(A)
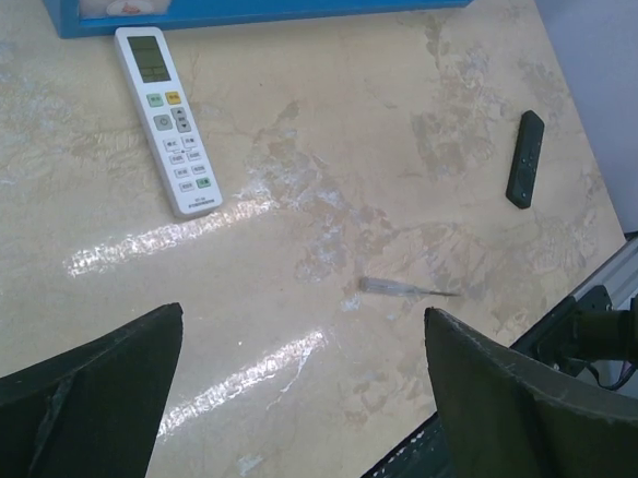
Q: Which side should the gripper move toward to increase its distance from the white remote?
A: right
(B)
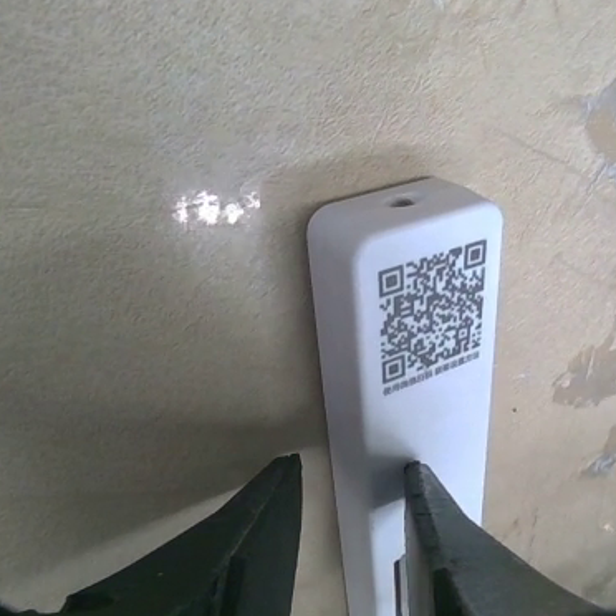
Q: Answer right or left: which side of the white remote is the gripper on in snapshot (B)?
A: left
